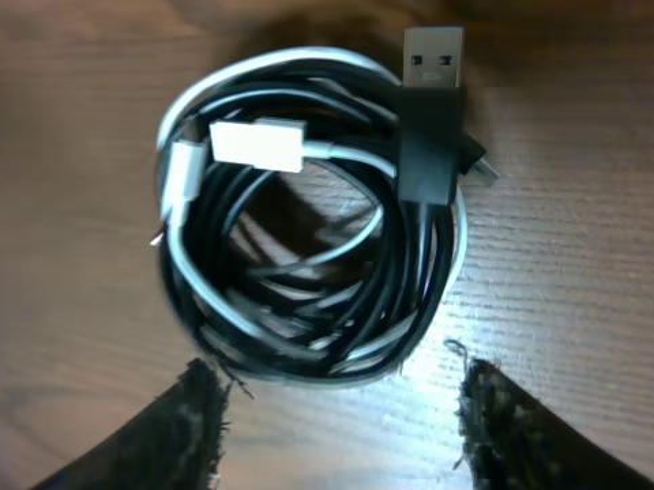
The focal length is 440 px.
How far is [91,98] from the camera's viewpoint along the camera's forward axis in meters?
0.178

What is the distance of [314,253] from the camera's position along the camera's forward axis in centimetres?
17.4

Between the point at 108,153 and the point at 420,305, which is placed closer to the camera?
the point at 420,305

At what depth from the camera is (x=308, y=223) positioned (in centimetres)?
17.0

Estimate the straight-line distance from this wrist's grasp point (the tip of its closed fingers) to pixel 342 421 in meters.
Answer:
0.119

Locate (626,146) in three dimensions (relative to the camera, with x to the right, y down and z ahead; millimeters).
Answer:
(90, -30, 130)

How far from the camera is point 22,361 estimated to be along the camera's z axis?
258 mm

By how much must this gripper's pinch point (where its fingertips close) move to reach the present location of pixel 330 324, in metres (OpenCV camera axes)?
(0.000, -0.008, 0.053)

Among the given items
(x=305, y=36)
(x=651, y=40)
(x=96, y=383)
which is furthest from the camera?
(x=96, y=383)

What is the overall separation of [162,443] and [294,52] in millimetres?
102

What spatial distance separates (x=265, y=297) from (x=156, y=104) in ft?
0.282

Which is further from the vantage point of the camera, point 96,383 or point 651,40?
point 96,383

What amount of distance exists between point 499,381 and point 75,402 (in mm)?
260

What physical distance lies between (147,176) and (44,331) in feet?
0.409

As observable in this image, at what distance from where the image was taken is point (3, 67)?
0.606ft

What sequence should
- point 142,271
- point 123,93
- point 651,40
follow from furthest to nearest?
point 142,271 > point 123,93 > point 651,40

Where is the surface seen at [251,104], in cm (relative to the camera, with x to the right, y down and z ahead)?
(-2.1, -3.9, 12.3)

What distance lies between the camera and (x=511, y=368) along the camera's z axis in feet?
0.554

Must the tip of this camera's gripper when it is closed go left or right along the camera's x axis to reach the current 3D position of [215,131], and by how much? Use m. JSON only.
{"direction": "left", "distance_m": 0.032}

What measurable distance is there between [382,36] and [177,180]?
7.7cm

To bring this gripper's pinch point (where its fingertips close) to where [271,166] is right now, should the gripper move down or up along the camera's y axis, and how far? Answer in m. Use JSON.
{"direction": "up", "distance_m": 0.057}

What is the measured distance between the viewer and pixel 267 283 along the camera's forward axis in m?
0.177

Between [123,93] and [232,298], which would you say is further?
[123,93]

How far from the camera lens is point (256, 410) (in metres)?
0.217

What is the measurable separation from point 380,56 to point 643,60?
0.245ft

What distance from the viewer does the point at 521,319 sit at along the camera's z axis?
0.160m

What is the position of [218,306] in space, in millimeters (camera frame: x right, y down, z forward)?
(-34, 20, 140)
